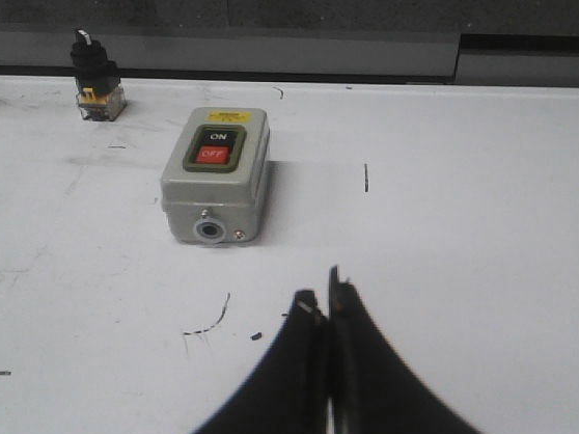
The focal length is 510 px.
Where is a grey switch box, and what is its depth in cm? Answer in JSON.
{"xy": [215, 172], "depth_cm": 31.0}
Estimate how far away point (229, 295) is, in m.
0.299
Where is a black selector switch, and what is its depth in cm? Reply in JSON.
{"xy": [94, 78], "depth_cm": 43.7}
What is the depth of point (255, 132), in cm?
35.0
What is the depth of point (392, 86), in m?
0.519
